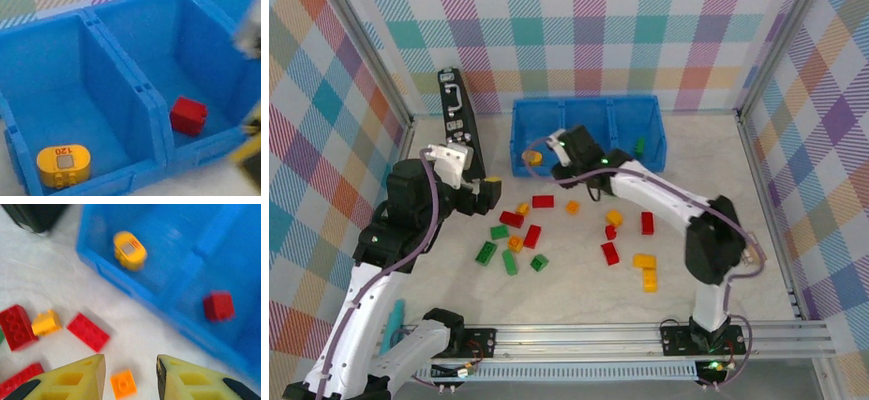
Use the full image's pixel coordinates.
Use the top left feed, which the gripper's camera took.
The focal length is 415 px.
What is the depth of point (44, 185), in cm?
50.3
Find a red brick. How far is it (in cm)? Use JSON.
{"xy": [187, 115], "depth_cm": 52.7}
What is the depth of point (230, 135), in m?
0.478
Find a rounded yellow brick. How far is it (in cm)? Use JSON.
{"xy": [61, 165], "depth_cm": 48.1}
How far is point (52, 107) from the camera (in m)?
0.587
